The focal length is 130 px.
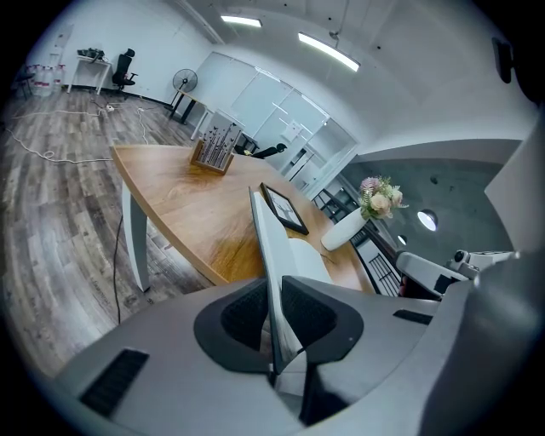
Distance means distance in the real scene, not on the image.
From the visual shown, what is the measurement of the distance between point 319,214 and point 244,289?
885 mm

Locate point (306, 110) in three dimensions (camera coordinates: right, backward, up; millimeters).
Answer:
(826, -2567, 2550)

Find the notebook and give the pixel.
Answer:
[263,230]

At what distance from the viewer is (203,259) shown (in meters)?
0.143

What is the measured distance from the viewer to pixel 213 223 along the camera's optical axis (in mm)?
196

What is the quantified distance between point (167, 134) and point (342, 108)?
3.871m

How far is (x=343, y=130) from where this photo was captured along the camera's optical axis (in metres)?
2.584

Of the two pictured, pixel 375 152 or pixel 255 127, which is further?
pixel 255 127

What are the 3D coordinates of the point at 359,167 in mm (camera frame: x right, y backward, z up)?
(3368, -4226, 1833)

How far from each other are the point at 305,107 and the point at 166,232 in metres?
3.695

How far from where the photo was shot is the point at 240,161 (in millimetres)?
536

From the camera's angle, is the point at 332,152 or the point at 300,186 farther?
the point at 300,186

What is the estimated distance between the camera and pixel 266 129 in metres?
2.852

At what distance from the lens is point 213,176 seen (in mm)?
298

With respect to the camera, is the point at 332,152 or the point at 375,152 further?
the point at 332,152

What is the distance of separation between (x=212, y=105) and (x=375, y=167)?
5561mm

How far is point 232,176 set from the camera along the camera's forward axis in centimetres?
37.0

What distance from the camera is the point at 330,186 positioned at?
206.90 inches
